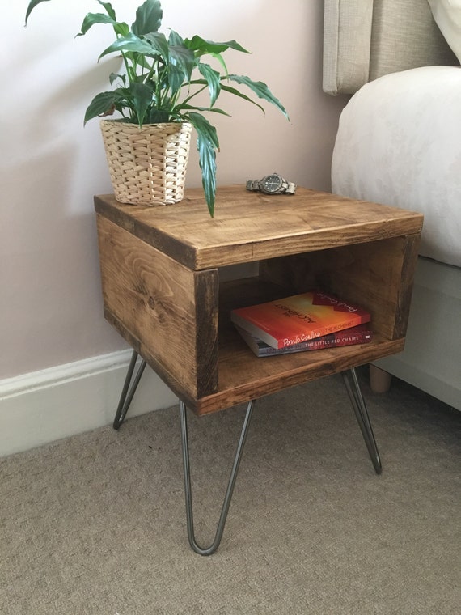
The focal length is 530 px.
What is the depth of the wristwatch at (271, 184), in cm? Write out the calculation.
Edges: (246, 185), (295, 185)
True size ≈ 9.0 cm
Size in the image = 295 - 246 = 49 px
Depth = focal length · true size / size in the image = 530 · 9.0 / 49 = 97.3 cm
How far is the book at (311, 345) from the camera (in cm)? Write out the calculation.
Edges: (245, 342), (370, 339)
True size ≈ 19.7 cm
Size in the image = √((370 - 245)² + (342 - 339)²) = 125 px
Depth = focal length · true size / size in the image = 530 · 19.7 / 125 = 83.5 cm
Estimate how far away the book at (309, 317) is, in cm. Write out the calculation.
Edges: (231, 312), (369, 320)
True size ≈ 22.8 cm
Size in the image = √((369 - 231)² + (320 - 312)²) = 138 px
Depth = focal length · true size / size in the image = 530 · 22.8 / 138 = 87.6 cm
